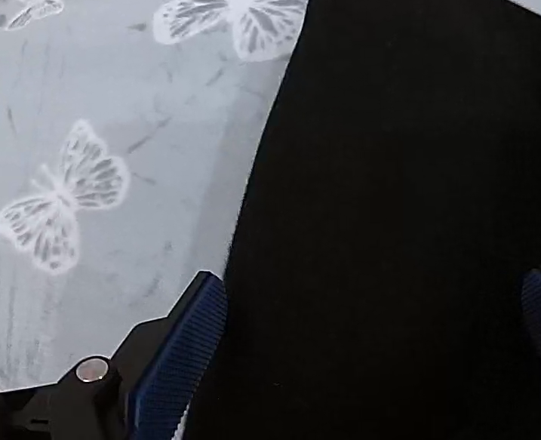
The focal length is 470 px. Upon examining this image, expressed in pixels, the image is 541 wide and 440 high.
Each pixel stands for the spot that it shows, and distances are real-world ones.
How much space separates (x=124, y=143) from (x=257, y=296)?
115 mm

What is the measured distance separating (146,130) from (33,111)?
8.2cm

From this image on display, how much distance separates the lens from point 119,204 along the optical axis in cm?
20.3

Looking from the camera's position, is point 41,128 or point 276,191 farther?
point 41,128

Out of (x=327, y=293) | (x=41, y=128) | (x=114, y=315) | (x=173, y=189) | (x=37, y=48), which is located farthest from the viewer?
(x=37, y=48)

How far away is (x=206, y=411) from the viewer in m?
0.132

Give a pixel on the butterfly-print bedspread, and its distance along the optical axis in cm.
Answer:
(72, 50), 25.9 cm

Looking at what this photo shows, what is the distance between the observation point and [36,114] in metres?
0.238

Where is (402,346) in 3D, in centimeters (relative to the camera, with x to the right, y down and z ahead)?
(3.9, 4.0, 13.6)

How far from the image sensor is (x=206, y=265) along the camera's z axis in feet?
0.606

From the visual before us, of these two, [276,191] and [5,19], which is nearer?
[276,191]

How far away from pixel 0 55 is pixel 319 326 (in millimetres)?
281

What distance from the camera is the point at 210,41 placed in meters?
0.243

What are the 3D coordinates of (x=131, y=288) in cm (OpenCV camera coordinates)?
(-5.7, 2.9, 18.4)

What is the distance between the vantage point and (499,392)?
0.127 m

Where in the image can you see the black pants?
[435,229]

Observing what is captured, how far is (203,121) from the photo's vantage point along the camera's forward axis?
8.56 inches

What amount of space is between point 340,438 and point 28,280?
0.149m

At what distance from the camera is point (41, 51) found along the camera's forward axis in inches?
10.41
